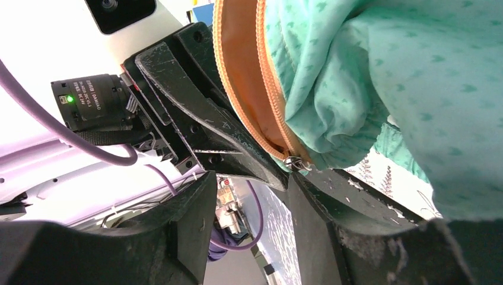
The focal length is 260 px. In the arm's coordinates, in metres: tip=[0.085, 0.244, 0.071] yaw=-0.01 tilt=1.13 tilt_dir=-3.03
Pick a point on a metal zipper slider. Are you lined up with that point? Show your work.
Metal zipper slider: pixel (295, 161)
Where the gripper would land if lowered vertically: (270, 169)
Error right in the image ~ 0.012 m
Error up in the image ~ 0.023 m
Image right, in the arm's axes = (cos(yaw), sin(yaw)) = (cos(-0.01), sin(-0.01)) = (1.000, -0.010)
Image up, in the arm's axes = (-sin(yaw), cos(yaw)) = (0.010, 1.000)
Move = error right * image right + error up * image up = 0.012 * (1.000, -0.010) + 0.023 * (0.010, 1.000) = (0.012, 0.023) m
New position = tip + move = (0.085, 0.244) + (0.012, 0.023) = (0.097, 0.267) m
Distance to move = sqrt(0.012**2 + 0.023**2) = 0.026 m
Lined up (within 0.02 m)? 0.026 >= 0.02, so no
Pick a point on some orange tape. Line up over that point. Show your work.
Orange tape: pixel (270, 85)
Where the gripper would land if lowered vertically: (270, 169)
Error right in the image ~ -0.008 m
Error up in the image ~ 0.060 m
Image right, in the arm's axes = (cos(yaw), sin(yaw)) = (cos(-0.01), sin(-0.01)) = (1.000, -0.010)
Image up, in the arm's axes = (-sin(yaw), cos(yaw)) = (0.010, 1.000)
Move = error right * image right + error up * image up = -0.008 * (1.000, -0.010) + 0.060 * (0.010, 1.000) = (-0.007, 0.060) m
New position = tip + move = (0.085, 0.244) + (-0.007, 0.060) = (0.078, 0.304) m
Distance to move = sqrt((-0.007)**2 + 0.060**2) = 0.060 m
Lined up before moving (within 0.02 m)? 0.060 >= 0.02, so no
